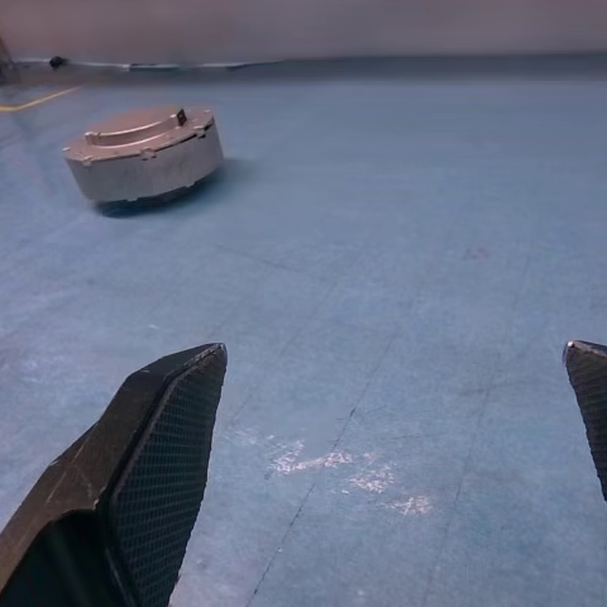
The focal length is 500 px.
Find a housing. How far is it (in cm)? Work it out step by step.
Position in the image: (144, 166)
Opposite edges: (72, 173), (218, 134)
Apparent span = √((218 − 72)² + (173 − 134)²) = 151 px
Real span ≈ 9.6 cm
Distance = focal length × real span ÷ apparent span = 500 × 9.6 ÷ 151 = 31.8 cm
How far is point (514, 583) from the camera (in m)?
0.13
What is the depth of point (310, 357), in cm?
20.8
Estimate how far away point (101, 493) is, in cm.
5.7
